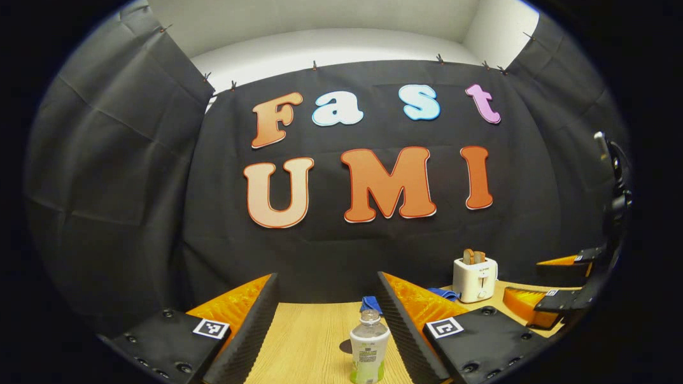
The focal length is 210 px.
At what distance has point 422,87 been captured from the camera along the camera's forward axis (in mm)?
707

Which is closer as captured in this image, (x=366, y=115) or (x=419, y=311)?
(x=419, y=311)

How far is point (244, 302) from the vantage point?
9.2 centimetres

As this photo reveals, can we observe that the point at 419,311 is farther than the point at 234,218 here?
No

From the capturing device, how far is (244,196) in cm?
65.7

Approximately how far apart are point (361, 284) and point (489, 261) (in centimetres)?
42.0

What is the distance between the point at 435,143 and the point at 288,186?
54.4cm

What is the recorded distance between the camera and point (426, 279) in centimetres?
60.6

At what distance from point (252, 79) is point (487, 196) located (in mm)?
1292

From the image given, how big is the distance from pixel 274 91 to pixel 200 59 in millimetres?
1183

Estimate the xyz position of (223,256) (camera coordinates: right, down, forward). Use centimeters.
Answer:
(-41.8, 26.9, 60.5)

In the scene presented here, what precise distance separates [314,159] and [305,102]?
0.301 meters

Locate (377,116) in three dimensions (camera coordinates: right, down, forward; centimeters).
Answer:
(13.5, -31.0, 69.1)

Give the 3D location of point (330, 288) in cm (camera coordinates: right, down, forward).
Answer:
(-2.9, 36.0, 59.8)

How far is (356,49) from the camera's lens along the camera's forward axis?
957mm

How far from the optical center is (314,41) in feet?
3.315

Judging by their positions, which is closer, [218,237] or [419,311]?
[419,311]

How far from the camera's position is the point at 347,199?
2.073 ft

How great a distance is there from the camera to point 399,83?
0.725m

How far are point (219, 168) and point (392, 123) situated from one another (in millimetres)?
686

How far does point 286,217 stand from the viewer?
63.0cm
